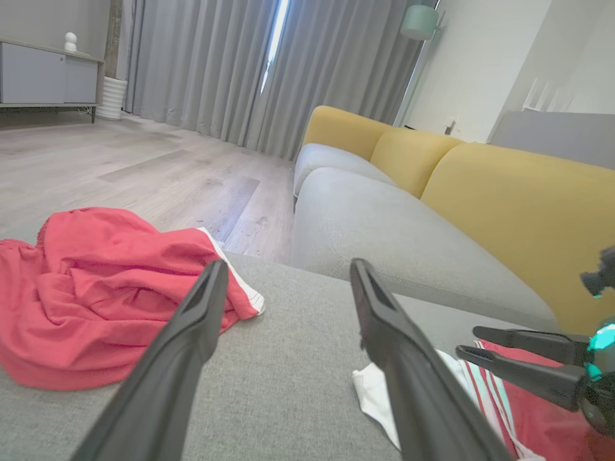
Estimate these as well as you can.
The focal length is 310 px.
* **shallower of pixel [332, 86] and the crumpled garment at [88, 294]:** crumpled garment at [88, 294]
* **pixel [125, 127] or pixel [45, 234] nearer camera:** pixel [45, 234]
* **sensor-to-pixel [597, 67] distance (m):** 1.55
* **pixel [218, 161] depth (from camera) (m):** 2.51
